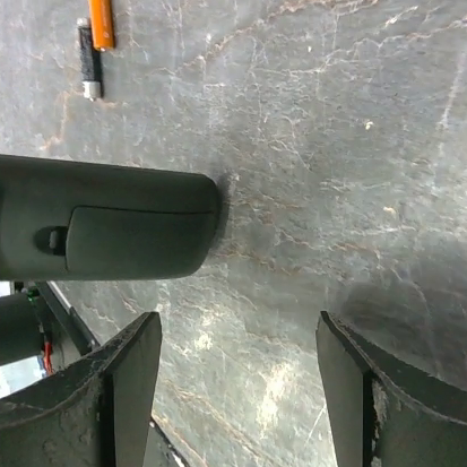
What's the spacing between the jaw tips and the orange battery at (103, 39)?
=> About 17.6 cm from the orange battery at (103, 39).
my fingertips and the black-and-silver battery at (91, 63), less than 10 cm apart? Return a boolean.
=> False
